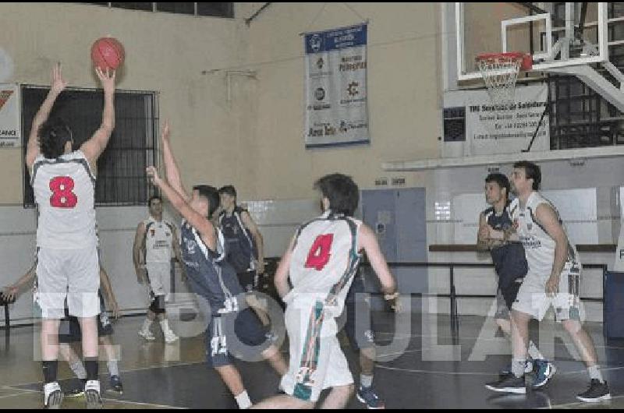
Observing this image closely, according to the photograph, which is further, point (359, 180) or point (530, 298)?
point (359, 180)

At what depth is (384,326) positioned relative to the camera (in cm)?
1817

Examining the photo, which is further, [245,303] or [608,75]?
[608,75]

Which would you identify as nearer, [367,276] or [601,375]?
[601,375]

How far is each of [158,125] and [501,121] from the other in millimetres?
7034

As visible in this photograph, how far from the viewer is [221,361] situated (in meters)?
9.21

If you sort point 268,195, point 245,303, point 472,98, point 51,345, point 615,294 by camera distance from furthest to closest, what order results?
1. point 268,195
2. point 472,98
3. point 615,294
4. point 245,303
5. point 51,345

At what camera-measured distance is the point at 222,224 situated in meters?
15.4

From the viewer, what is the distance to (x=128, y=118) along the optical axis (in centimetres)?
2159

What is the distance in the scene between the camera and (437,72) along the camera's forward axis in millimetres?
20109

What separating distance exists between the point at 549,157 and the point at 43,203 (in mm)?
10162

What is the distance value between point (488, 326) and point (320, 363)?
10.6 m

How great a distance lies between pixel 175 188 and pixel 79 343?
25.3 feet

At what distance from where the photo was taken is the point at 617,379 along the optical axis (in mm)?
11641

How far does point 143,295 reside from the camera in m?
21.6

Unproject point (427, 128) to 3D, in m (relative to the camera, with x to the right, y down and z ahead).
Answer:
(2.16, -1.46, 20.28)

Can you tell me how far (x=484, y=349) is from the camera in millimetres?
14586

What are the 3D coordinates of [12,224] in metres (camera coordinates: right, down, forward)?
(-5.50, 0.32, 19.94)

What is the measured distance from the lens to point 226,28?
2331cm

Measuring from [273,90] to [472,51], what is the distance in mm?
5106

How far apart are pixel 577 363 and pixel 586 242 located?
18.8 ft

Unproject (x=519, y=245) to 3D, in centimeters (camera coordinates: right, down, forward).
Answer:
(228, 42, 1195)

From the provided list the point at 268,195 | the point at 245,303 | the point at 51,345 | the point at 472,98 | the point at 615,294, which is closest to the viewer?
the point at 51,345
